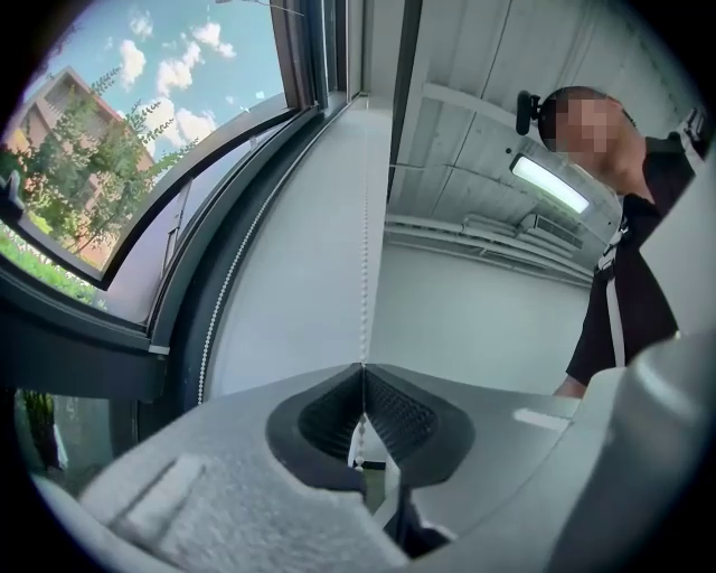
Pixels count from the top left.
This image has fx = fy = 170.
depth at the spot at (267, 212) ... 30 cm
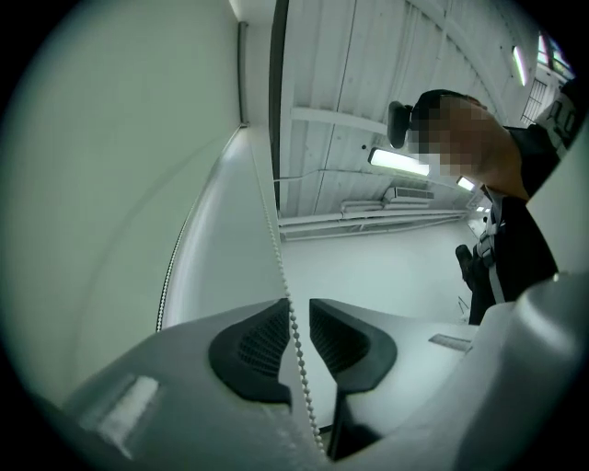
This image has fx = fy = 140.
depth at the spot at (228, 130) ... 56 cm
